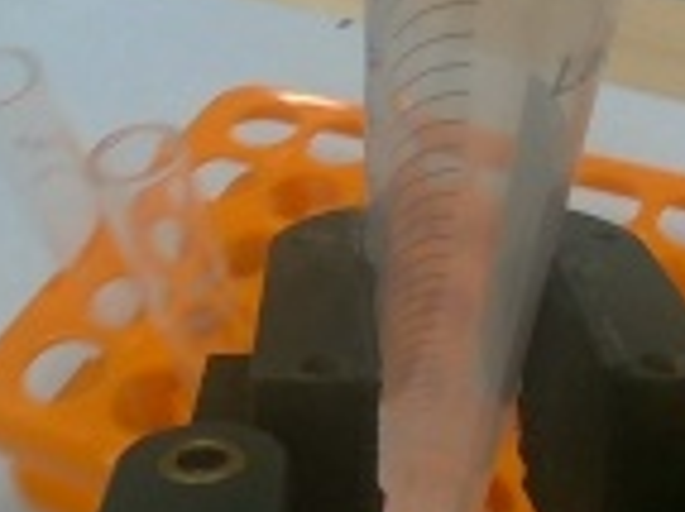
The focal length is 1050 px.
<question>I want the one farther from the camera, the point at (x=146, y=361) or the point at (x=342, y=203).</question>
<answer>the point at (x=342, y=203)</answer>
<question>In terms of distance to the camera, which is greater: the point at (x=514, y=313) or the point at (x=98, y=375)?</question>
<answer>the point at (x=98, y=375)</answer>
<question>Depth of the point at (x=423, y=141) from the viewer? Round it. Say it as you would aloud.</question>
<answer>three inches</answer>
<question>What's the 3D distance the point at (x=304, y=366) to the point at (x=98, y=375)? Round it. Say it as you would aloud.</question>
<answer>six inches</answer>
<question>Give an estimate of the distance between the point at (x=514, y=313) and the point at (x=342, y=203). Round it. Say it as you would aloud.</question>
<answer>seven inches</answer>
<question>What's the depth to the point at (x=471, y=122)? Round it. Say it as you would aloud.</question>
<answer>three inches</answer>
